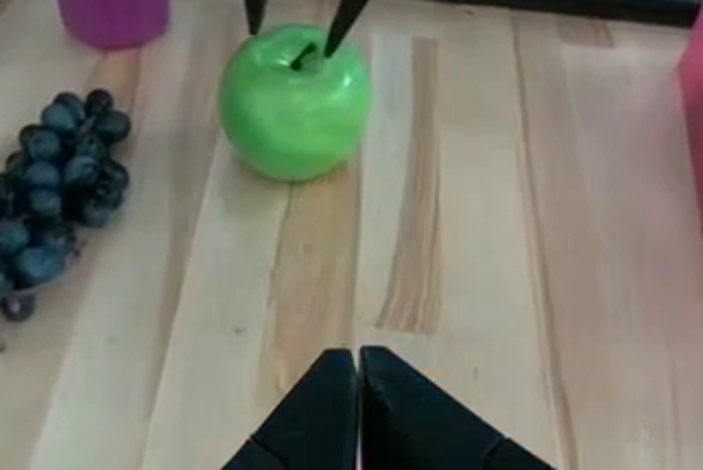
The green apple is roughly 7.8 cm across.
